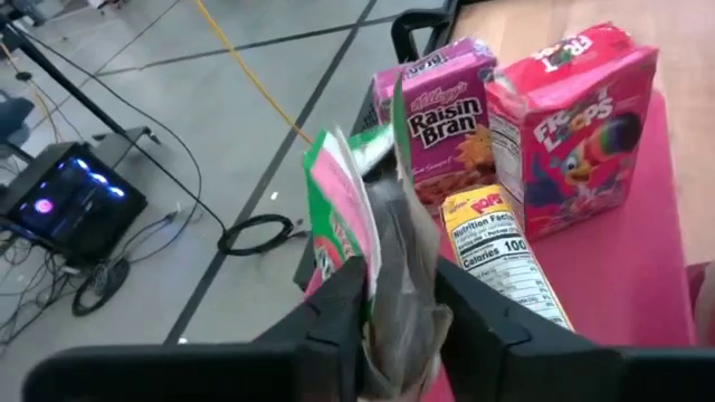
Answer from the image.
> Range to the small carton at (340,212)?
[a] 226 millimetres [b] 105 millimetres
[b] 105 millimetres
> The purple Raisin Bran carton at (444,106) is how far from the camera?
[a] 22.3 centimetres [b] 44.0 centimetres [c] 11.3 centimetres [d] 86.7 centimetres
[a] 22.3 centimetres
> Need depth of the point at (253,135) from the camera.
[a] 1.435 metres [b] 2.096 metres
[b] 2.096 metres
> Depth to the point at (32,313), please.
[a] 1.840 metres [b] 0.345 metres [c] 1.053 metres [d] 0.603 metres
[a] 1.840 metres
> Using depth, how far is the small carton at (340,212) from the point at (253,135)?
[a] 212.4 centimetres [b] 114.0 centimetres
[a] 212.4 centimetres
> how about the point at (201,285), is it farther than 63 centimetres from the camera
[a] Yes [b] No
[a] Yes
